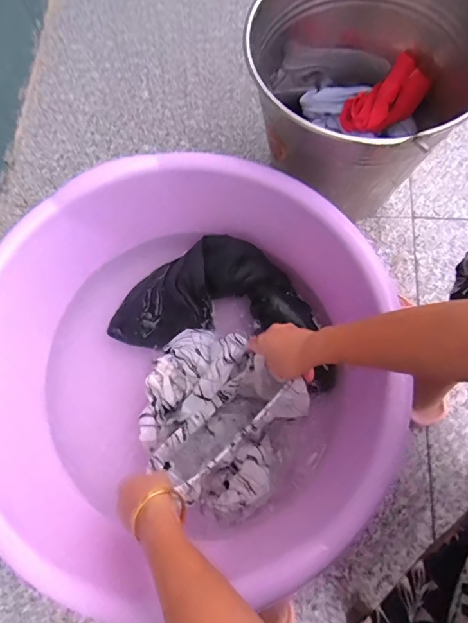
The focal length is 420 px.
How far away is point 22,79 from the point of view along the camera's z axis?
87.9cm

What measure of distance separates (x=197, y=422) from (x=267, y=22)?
0.582 metres

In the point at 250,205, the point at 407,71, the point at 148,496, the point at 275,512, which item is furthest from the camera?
the point at 407,71

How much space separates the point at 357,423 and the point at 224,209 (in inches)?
14.07

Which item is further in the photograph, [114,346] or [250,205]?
[114,346]

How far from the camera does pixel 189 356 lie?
64.5cm

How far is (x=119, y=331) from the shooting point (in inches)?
26.48

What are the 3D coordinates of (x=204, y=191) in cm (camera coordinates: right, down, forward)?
(-4.3, -17.4, 61.4)

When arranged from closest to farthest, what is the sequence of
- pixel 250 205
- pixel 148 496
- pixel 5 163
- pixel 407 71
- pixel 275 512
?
pixel 148 496
pixel 275 512
pixel 250 205
pixel 407 71
pixel 5 163

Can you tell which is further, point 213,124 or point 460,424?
point 213,124

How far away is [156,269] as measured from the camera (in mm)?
720

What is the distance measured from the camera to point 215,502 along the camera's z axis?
1.920 ft

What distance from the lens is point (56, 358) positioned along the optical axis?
0.704 meters

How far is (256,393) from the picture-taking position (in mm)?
635

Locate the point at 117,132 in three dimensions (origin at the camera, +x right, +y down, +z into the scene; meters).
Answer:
(-0.238, -0.365, 0.862)

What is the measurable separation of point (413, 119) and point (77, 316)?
0.677 m

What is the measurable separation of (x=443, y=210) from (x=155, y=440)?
2.146 feet

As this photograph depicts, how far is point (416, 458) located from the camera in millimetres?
662

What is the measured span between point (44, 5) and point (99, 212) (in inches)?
26.39

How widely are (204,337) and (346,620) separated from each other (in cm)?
45.4

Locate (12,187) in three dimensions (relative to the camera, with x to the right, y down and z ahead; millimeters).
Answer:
(-437, -244, 833)

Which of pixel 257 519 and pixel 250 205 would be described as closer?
pixel 257 519

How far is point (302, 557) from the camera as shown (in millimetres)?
450
